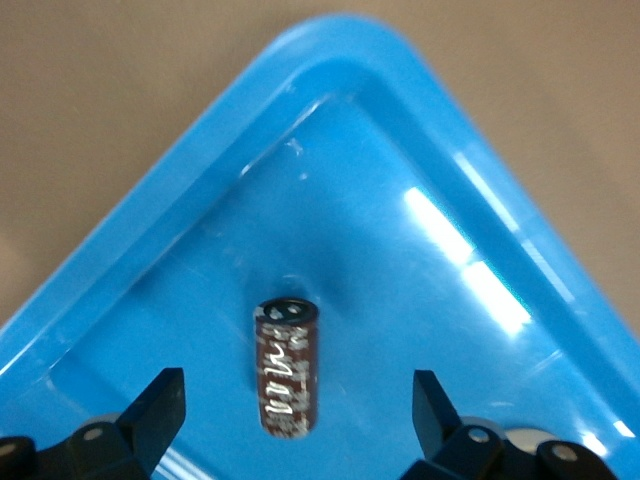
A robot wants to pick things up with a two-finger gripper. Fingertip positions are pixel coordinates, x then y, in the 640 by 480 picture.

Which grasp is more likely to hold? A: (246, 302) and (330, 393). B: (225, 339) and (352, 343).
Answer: B

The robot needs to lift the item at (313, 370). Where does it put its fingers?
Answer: [[239, 361], [339, 362]]

